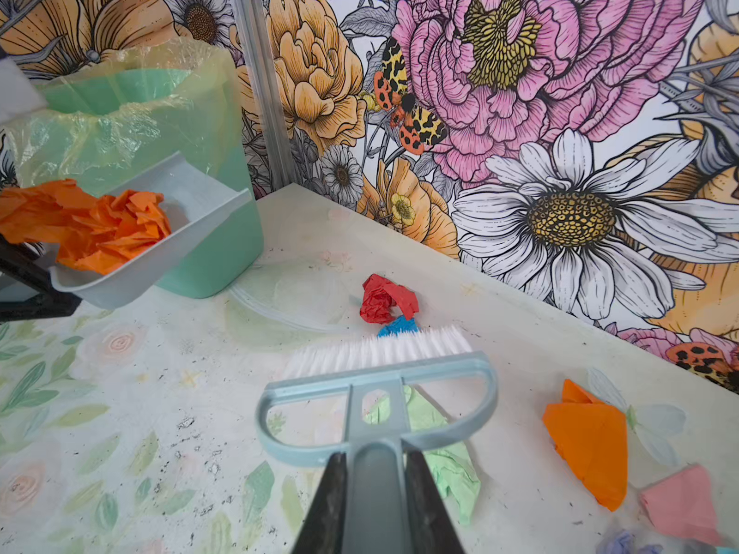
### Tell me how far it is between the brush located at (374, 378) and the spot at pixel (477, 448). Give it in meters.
0.280 m

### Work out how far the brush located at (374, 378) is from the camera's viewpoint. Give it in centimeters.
12.1 cm

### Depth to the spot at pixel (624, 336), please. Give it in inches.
17.5 in

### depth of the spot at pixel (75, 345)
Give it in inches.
18.0 in

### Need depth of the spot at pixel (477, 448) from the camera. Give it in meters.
0.332 m

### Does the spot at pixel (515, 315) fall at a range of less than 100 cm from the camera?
yes

